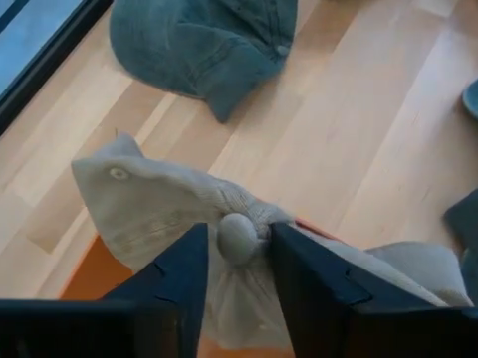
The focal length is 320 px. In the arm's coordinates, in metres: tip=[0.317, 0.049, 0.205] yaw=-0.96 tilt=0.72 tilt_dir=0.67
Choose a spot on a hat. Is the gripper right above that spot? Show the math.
Hat: at (203, 48)
Spot straight below the gripper: (230, 238)
Gap right in the picture: about -0.015 m
Gap up in the picture: about 0.226 m
Picture right, in the arm's axes = (cos(yaw), sin(yaw)) = (cos(-0.96), sin(-0.96)) = (0.574, -0.819)
Picture up, in the arm's axes = (-sin(yaw), cos(yaw)) = (0.819, 0.574)
Move = gap right * picture right + gap up * picture up = -0.015 * (0.574, -0.819) + 0.226 * (0.819, 0.574) = (0.176, 0.142) m
Goal = tip + move = (0.317, 0.049) + (0.176, 0.142) = (0.493, 0.191) m
Distance to move = sqrt(0.176^2 + 0.142^2) = 0.226 m
Lined up (within 0.02 m)? 0.226 >= 0.02, so no
